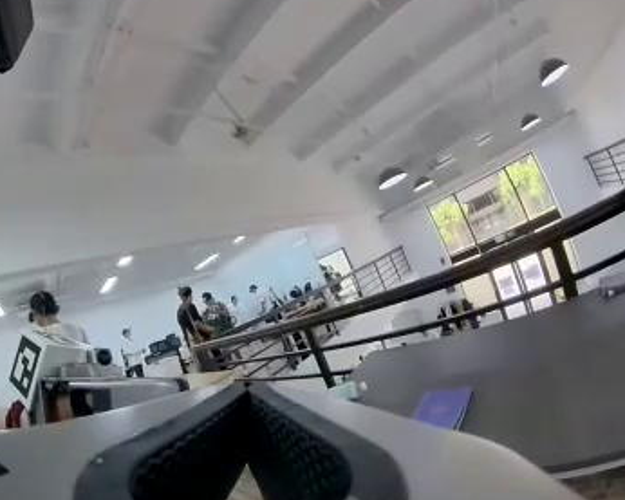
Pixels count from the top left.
In this picture, how far from the camera is the point at (183,166) (m)? Leave out the unit.
Answer: 3.39
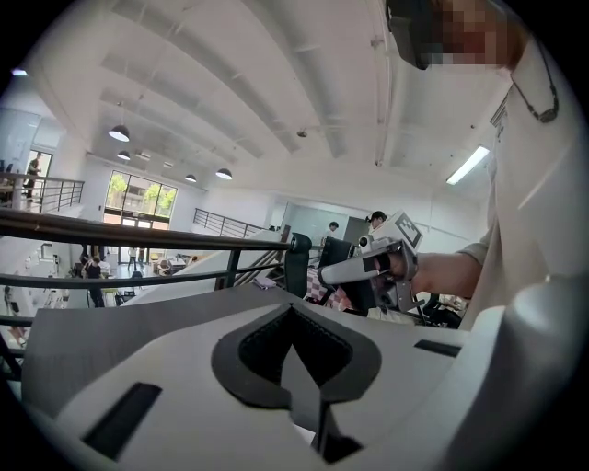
In this picture, how far from the camera is the point at (410,254) (m)? Leave out the unit.
Answer: 0.17
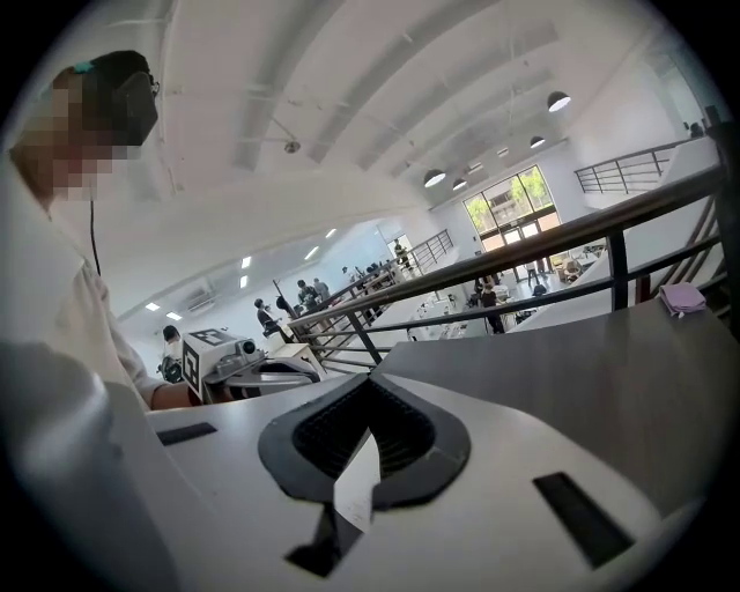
In this picture, how far from the camera is the point at (401,131) (m)? Leave out the unit.
Answer: 3.15
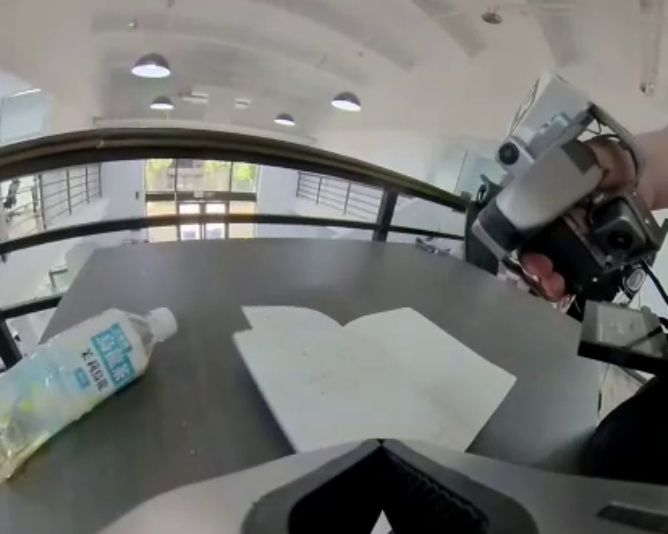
In this picture, how far from the camera is the point at (300,118) (m)? Leave out the unit.
Answer: 7.05
